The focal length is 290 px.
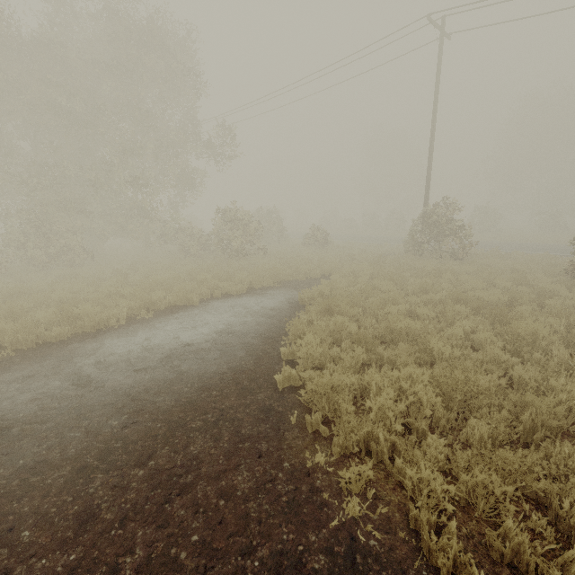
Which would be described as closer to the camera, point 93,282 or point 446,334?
point 446,334

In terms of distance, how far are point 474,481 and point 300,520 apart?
1.94 metres

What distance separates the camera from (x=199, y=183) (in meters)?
21.7

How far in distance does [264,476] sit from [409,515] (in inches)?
64.8

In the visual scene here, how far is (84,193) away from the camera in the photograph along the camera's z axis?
17.2 metres

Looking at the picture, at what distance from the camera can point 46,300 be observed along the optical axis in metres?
9.59

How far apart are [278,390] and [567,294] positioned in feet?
33.1

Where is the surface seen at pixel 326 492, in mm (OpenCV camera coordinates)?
(453, 2382, 3336)

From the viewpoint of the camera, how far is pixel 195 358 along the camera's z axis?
6504mm

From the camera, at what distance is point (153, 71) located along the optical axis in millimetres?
16000

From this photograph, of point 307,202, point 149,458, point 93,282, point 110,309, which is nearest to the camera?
point 149,458

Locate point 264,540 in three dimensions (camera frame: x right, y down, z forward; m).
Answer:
(-0.23, 2.52, 2.87)

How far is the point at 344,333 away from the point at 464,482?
12.6 ft

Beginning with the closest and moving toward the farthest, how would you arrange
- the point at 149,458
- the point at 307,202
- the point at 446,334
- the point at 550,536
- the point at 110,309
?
the point at 550,536 < the point at 149,458 < the point at 446,334 < the point at 110,309 < the point at 307,202

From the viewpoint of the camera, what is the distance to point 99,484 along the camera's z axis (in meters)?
3.48

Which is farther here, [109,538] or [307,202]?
[307,202]

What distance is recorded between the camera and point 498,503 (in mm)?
3180

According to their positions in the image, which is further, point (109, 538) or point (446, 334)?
point (446, 334)

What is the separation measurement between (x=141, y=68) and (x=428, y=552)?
19267mm

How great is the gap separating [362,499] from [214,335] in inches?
214
